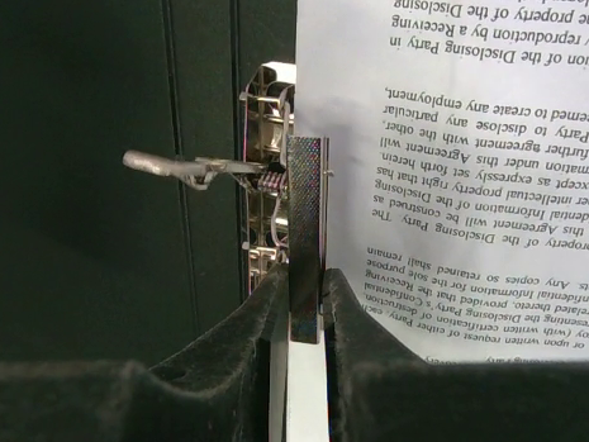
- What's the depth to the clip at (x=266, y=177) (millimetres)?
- 145 mm.
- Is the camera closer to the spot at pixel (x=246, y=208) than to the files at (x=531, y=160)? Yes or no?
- No.
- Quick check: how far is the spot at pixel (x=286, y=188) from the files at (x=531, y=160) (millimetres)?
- 64 mm.
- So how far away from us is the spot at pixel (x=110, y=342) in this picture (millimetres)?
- 213 mm.
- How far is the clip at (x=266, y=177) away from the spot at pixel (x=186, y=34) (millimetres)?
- 45 mm.
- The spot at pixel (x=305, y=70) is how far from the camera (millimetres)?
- 128 mm.
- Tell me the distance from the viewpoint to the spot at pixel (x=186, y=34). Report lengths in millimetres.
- 136 mm.
